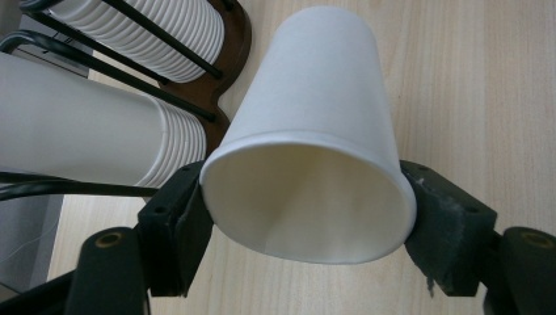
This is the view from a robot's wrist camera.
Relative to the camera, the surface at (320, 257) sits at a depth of 10 centimeters.
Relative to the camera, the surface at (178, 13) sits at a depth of 20 centimeters.
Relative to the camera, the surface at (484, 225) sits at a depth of 6 centimeters.
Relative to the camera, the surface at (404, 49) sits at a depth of 18 centimeters.
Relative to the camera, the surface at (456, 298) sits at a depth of 15 centimeters.
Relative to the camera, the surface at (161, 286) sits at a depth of 7 centimeters.
